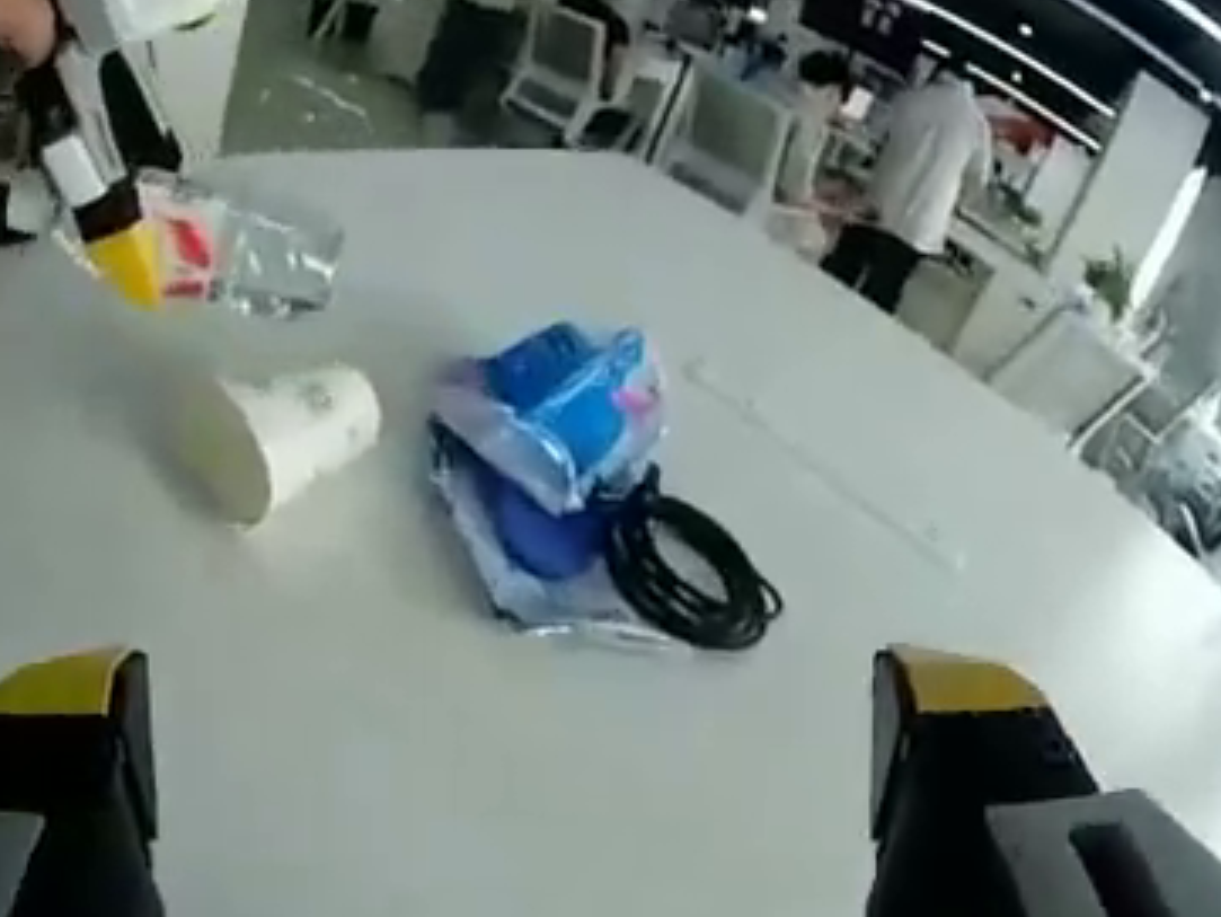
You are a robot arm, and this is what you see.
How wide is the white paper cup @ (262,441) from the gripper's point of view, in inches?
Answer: Around 2.0 in.
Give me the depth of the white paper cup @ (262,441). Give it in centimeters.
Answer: Around 28.4 cm.
